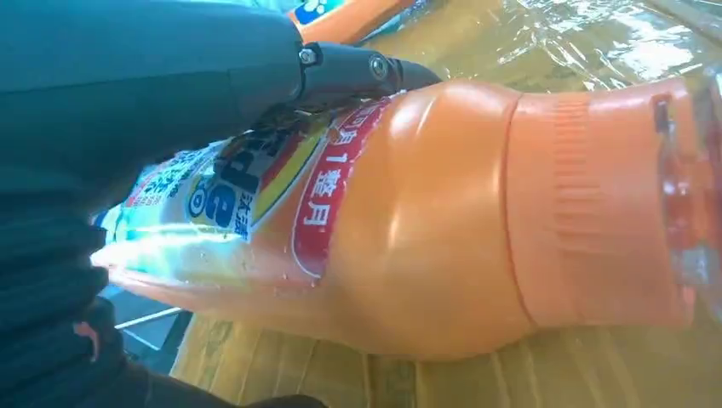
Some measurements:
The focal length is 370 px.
In this image, is pixel (615, 19) over 10 centimetres away from the camera?
=> Yes.
Depth to pixel (451, 67), please. Answer in centimetres. Number only.
=> 27.4
what's the real distance pixel (451, 67) to pixel (621, 375)
Answer in centimetres. Number only.
=> 23.5
Distance of pixel (664, 29) from the lens, in centimetres? Number only.
=> 17.4
Need depth of pixel (696, 65) from the camera. Answer in centimetres. Number only.
=> 14.7
Which sits further from the lens, pixel (621, 375) or pixel (593, 34)?
=> pixel (593, 34)
